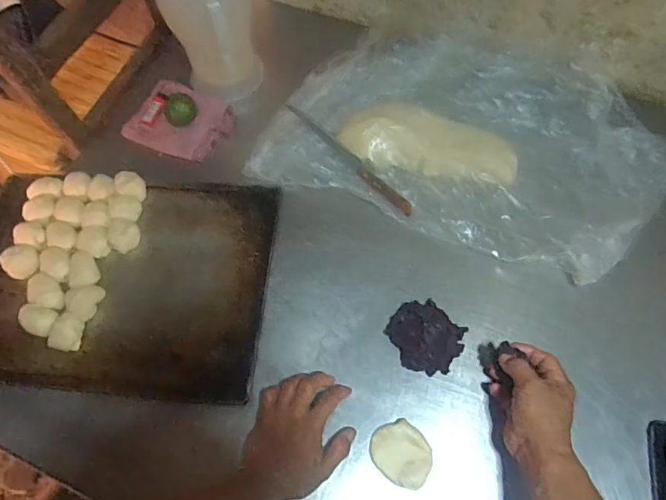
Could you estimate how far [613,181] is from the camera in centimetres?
74.7

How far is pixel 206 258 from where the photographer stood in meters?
0.717

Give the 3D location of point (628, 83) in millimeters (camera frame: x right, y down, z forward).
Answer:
(517, -293, 850)

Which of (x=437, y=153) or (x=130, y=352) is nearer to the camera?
(x=130, y=352)

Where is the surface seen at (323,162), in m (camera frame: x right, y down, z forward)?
(-0.016, -0.141, 0.766)

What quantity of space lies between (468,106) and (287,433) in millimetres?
574

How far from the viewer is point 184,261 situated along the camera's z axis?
2.349 feet

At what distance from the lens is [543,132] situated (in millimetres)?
785

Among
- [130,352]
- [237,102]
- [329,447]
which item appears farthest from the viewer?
[237,102]

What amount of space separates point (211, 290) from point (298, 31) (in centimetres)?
60.0

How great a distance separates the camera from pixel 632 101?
87.7 centimetres

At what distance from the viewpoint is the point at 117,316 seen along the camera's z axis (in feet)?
2.226

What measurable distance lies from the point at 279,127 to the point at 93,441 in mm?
525

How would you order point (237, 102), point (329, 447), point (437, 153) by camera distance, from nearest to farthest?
point (329, 447)
point (437, 153)
point (237, 102)

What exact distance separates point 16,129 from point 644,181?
1.336m

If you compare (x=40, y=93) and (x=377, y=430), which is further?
(x=40, y=93)

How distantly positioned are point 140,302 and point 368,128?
1.439ft

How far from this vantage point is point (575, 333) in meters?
0.667

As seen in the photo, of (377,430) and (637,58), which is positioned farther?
(637,58)

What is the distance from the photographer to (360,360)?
654mm

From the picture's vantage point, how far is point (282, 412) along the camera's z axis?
0.600m

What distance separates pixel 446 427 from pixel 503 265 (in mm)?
242

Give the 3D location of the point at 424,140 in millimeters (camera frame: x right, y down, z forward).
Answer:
(142, -170, 746)
